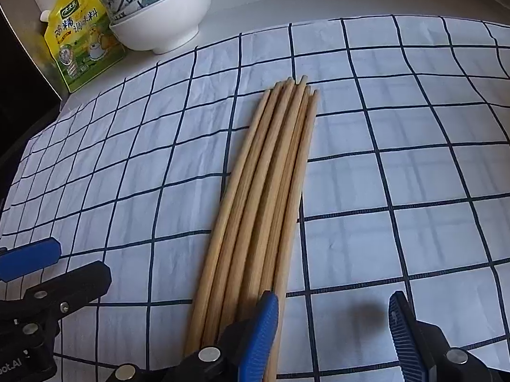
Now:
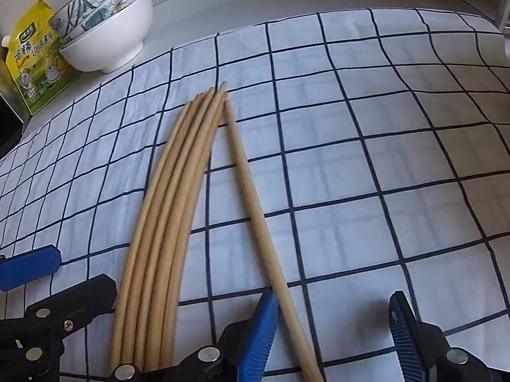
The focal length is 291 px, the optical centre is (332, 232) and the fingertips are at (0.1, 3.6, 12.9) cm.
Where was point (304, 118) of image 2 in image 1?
[391, 119]
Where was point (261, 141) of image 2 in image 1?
[350, 137]
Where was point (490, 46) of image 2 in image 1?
out of view
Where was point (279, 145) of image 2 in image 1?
[371, 143]
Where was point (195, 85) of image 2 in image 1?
[269, 73]
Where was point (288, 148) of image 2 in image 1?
[380, 147]
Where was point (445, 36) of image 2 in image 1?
out of view
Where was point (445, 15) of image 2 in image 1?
[508, 30]
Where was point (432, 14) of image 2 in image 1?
[497, 28]
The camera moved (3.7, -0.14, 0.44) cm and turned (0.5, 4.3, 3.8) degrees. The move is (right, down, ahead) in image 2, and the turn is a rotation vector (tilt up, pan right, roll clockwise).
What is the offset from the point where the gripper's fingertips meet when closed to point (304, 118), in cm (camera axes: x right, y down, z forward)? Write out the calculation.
In image 1: (391, 119)
Lens distortion: too large to triangulate
Depth ≈ 16.6 cm
Right of the camera ≈ -1.7 cm
Down from the camera ≈ -6.9 cm
From the fingertips = (right, down, depth) − fingertips = (-1.7, -6.9, 16.6) − (0.1, 3.6, 12.9) = (-1.8, -10.5, 3.7) cm
Between the fingers? no
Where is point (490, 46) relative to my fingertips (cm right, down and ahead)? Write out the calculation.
In image 1: out of view, so can't triangulate
Depth ≈ 19.2 cm
Right of the camera ≈ 14.1 cm
Down from the camera ≈ -16.6 cm
From the fingertips = (right, down, depth) − fingertips = (14.1, -16.6, 19.2) − (0.1, 3.6, 12.9) = (14.0, -20.2, 6.3) cm
Between the fingers? no
